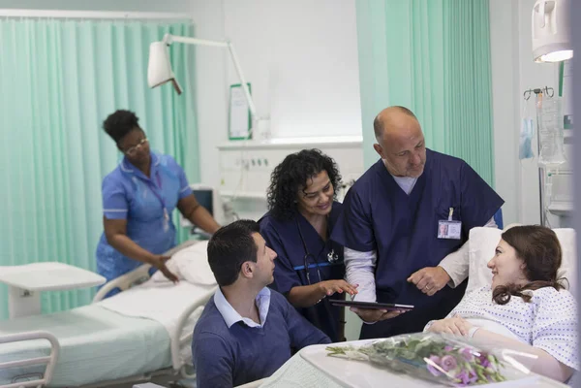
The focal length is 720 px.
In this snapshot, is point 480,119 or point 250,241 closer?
point 250,241

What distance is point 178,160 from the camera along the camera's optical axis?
5.08m

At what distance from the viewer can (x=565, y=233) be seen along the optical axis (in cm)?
222

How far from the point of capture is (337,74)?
430 centimetres

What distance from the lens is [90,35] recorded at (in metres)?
4.61

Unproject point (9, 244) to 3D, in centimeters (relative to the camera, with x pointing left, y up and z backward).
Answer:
(172, -31, -439)

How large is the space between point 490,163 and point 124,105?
2.61 metres

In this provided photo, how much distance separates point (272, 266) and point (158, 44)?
2363 millimetres

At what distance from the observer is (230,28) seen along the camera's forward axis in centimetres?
518

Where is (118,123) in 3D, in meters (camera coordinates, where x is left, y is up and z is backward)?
(0.85, 0.35, -3.53)

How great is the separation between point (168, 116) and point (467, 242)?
121 inches

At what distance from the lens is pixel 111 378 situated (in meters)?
3.06

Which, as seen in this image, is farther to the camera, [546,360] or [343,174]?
[343,174]

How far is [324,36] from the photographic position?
4.37m

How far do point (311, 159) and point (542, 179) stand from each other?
93 centimetres

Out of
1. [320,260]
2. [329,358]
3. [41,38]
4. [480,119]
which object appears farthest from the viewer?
[41,38]

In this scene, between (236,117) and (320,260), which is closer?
(320,260)

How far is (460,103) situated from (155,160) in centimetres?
163

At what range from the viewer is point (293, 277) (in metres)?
2.50

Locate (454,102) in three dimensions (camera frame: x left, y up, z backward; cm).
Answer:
(-70, 39, -305)

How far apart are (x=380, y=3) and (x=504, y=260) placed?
3.99 ft

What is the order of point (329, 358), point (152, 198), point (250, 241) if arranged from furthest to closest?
point (152, 198), point (250, 241), point (329, 358)

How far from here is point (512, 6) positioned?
3104mm
